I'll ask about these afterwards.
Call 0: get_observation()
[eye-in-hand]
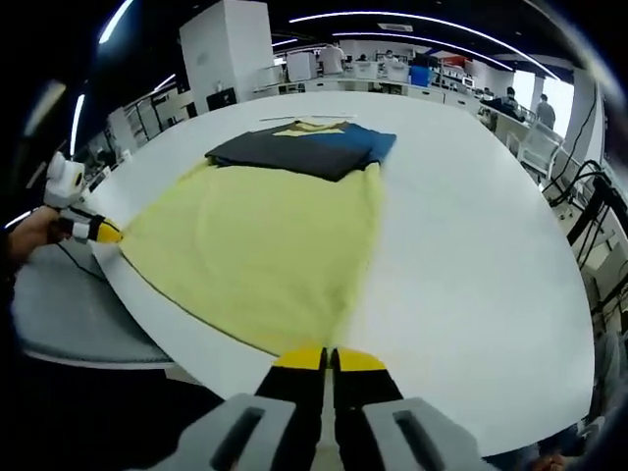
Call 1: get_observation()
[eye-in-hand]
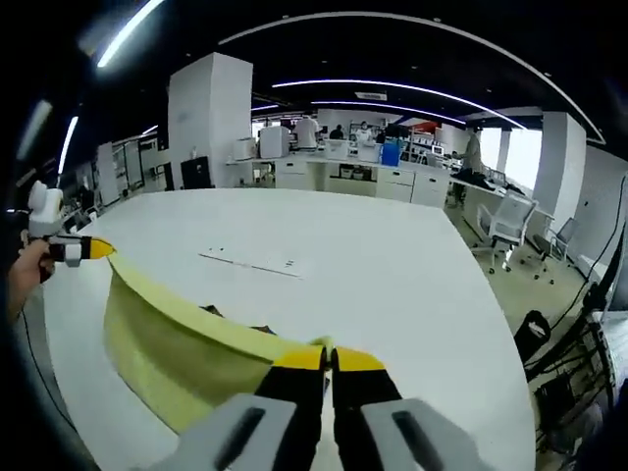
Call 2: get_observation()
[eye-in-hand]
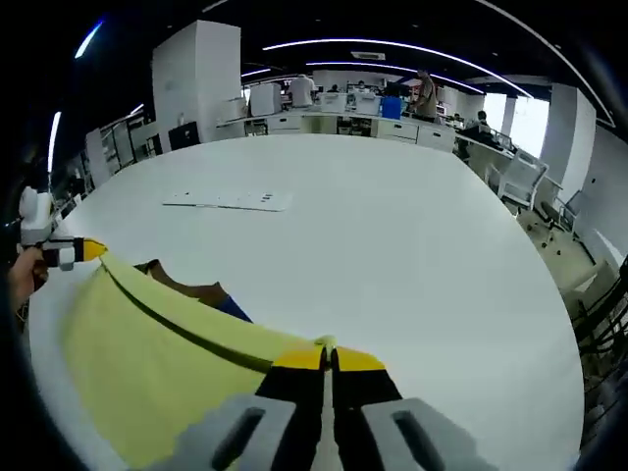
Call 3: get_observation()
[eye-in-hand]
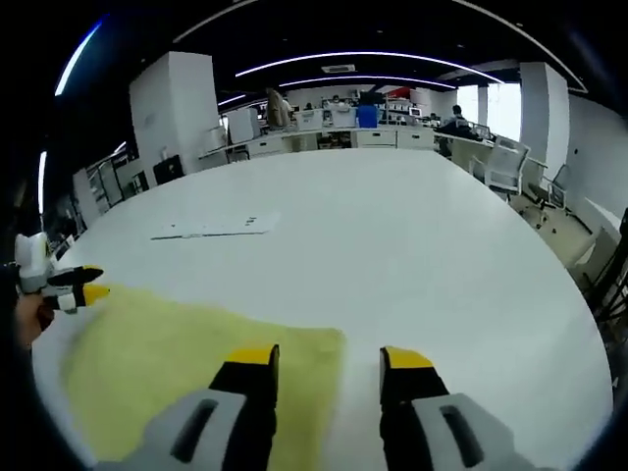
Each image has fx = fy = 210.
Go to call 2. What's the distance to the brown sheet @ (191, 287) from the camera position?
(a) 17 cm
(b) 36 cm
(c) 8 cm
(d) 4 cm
(a)
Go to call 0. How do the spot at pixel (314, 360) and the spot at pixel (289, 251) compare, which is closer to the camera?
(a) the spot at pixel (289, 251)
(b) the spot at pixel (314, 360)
(b)
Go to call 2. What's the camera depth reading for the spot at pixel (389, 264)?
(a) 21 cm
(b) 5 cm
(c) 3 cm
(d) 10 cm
(a)
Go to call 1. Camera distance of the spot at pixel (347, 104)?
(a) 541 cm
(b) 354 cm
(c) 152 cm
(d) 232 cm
(a)
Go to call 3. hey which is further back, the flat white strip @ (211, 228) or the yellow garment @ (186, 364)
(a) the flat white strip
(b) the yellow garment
(a)
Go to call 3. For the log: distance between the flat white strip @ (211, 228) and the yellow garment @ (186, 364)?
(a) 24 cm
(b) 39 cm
(a)
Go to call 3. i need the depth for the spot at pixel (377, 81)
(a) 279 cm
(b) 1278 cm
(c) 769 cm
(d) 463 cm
(d)
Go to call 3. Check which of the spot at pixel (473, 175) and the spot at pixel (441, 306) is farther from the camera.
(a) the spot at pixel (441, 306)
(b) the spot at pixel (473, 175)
(b)
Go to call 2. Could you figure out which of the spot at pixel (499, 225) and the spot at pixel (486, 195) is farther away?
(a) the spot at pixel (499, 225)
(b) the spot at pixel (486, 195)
(b)
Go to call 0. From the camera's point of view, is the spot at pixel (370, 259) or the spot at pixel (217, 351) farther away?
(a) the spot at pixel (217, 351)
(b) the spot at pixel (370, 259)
(b)
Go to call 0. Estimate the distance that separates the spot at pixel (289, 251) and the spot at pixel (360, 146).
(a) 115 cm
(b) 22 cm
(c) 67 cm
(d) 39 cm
(b)
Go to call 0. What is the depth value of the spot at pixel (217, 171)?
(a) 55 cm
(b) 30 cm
(b)
